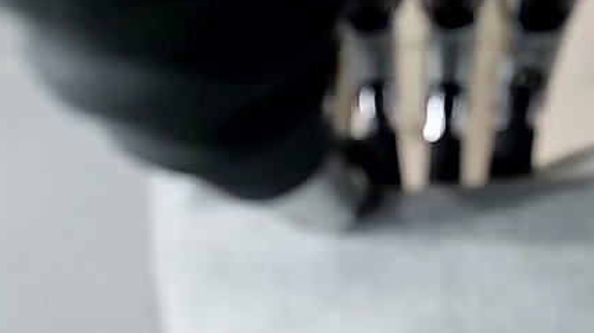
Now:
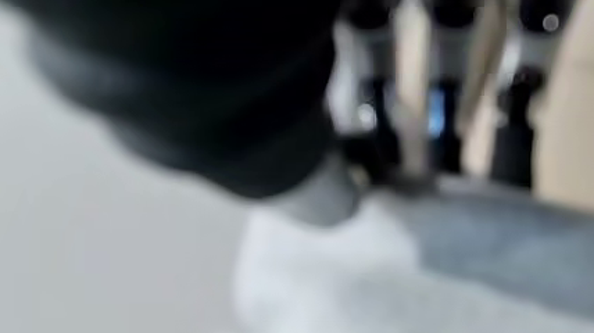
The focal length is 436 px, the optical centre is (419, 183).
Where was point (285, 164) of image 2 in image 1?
on the gripper
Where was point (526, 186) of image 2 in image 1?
on the gripper
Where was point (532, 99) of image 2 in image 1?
on the gripper
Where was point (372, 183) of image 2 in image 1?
moved
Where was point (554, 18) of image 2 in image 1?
on the gripper
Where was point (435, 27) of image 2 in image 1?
on the gripper
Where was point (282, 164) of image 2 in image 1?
on the gripper
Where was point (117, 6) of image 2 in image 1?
on the gripper
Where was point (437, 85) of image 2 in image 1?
on the gripper
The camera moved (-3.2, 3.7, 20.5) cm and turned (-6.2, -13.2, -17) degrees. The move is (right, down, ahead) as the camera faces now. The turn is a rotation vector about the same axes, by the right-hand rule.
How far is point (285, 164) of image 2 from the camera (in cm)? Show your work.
In image 1: it moves with the camera, so can't triangulate
Estimated depth ~ 7.4 cm
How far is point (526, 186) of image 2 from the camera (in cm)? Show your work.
In image 1: it moves with the camera, so can't triangulate
Estimated depth ~ 11.5 cm
